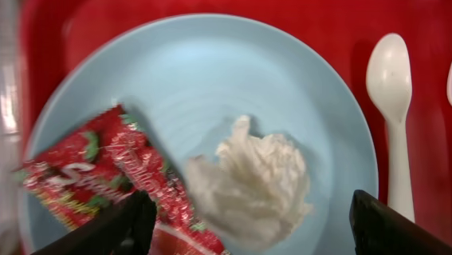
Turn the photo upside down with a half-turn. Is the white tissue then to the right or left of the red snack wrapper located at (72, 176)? left
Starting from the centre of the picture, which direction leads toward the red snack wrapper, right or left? left
